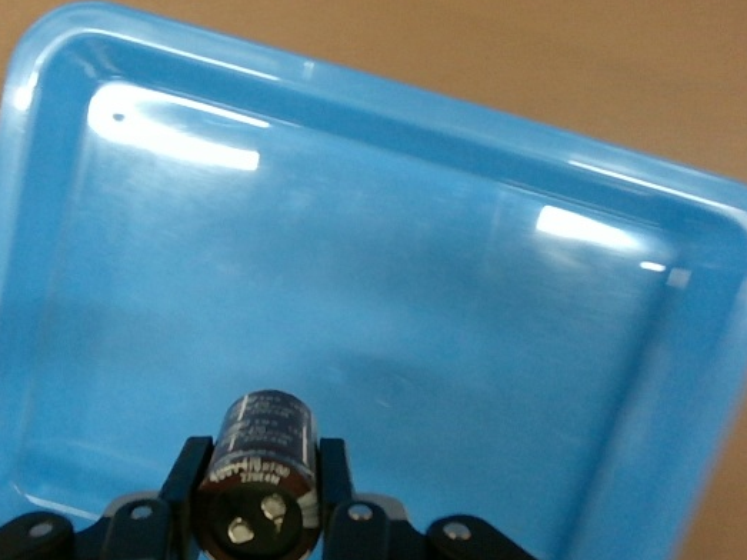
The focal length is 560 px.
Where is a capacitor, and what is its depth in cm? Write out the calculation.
Location: (257, 502)
Edges: (202, 483), (316, 483)
Span in the image = 316 - 202 = 114 px
True span ≈ 2.6 cm
Distance from the camera = focal length · true span / span in the image = 560 · 2.6 / 114 = 12.8 cm
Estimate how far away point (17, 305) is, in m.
0.248
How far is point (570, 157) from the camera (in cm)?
22.3
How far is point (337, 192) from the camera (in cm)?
25.6
